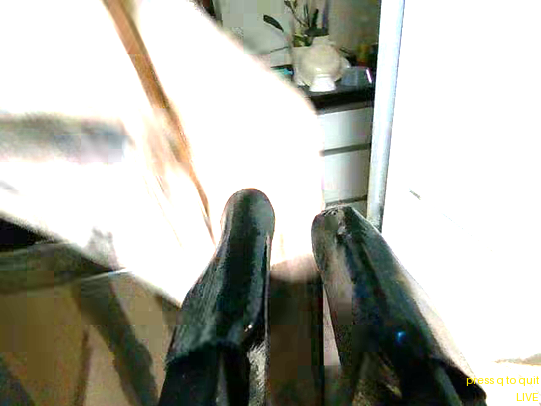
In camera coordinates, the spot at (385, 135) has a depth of 32.5 centimeters.
